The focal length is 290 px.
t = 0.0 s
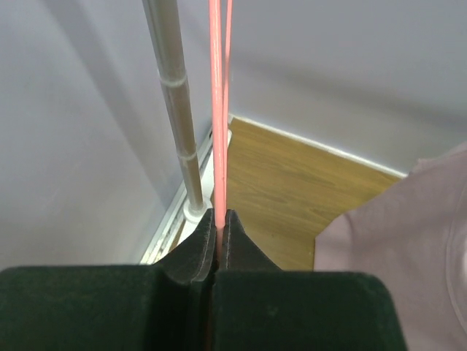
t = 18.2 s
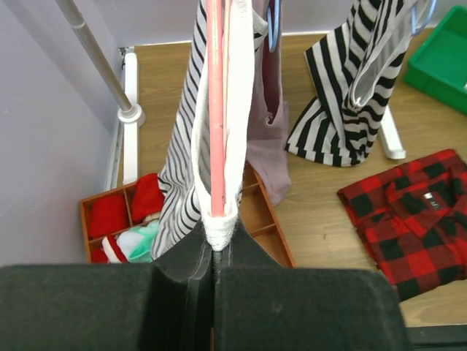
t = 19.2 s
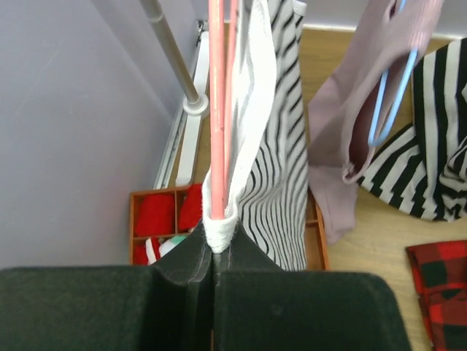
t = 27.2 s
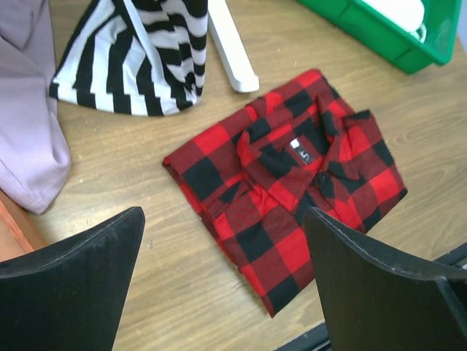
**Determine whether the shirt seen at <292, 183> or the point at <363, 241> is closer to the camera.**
point at <363, 241>

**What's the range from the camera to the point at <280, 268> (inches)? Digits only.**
13.0

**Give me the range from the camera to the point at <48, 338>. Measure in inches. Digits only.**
3.0

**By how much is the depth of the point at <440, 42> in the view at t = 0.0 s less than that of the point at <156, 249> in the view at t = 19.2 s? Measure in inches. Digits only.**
5.2

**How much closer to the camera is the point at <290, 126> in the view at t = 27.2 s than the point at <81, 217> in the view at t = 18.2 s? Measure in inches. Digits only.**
6.5

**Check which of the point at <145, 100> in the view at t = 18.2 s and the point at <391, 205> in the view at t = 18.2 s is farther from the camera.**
point at <145, 100> in the view at t = 18.2 s

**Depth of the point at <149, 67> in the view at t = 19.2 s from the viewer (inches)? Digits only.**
21.1

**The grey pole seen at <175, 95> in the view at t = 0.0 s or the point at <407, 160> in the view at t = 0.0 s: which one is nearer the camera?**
grey pole seen at <175, 95> in the view at t = 0.0 s

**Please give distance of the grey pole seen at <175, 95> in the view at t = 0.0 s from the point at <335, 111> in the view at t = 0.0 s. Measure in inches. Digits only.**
15.8

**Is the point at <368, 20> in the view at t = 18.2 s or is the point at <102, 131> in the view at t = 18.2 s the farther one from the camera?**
point at <102, 131> in the view at t = 18.2 s

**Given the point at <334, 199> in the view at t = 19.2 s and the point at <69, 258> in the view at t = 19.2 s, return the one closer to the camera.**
point at <69, 258> in the view at t = 19.2 s

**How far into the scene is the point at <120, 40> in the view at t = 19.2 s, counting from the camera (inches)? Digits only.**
17.4

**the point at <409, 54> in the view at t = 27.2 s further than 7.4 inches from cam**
yes

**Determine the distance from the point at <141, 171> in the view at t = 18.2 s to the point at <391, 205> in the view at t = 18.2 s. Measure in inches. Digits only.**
20.2

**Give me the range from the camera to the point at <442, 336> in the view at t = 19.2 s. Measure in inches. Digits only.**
17.2

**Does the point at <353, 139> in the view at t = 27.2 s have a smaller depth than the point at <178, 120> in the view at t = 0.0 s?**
no

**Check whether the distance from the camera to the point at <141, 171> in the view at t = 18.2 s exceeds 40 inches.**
no

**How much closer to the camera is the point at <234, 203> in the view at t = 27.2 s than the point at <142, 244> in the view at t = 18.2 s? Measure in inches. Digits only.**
5.4

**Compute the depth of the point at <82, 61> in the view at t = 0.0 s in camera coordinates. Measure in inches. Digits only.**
9.3

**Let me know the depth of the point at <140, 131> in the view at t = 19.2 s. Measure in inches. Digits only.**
21.3

